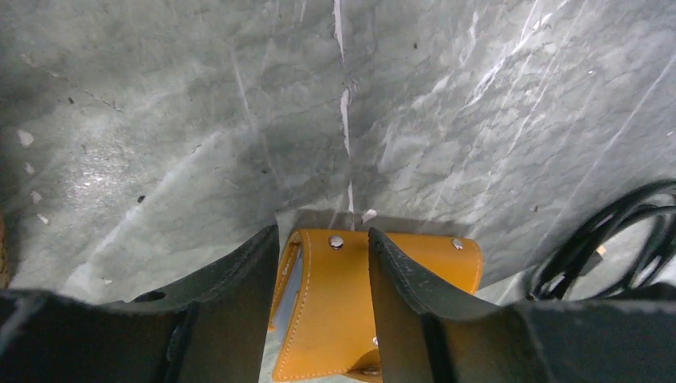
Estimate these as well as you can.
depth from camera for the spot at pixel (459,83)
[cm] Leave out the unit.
14.1
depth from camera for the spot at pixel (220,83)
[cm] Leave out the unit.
11.1
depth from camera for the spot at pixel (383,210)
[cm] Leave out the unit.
16.7
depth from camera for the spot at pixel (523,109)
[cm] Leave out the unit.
16.0
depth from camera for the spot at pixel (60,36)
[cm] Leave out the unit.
9.2
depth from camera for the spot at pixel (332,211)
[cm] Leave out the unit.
15.6
